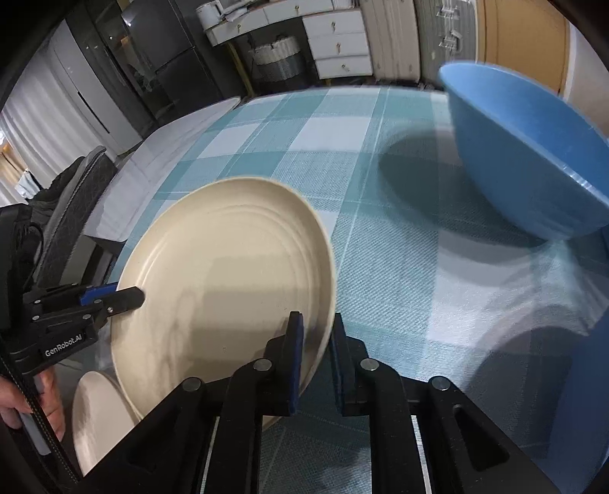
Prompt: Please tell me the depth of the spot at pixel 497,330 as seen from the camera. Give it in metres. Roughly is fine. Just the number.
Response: 0.10

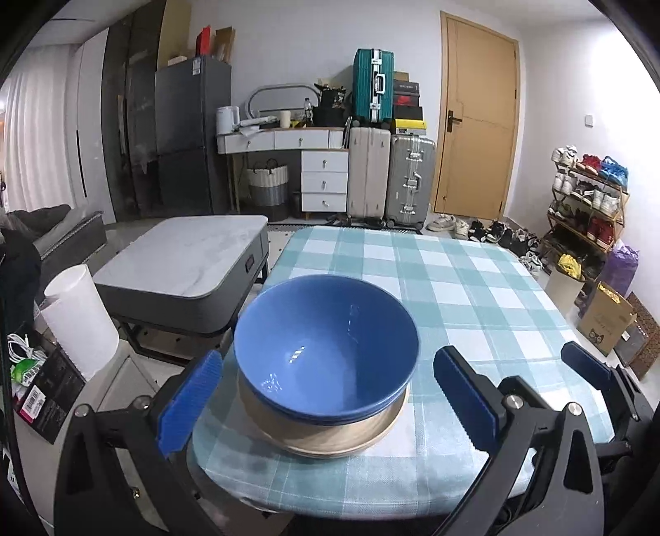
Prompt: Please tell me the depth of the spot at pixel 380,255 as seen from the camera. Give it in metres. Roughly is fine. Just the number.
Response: 0.61

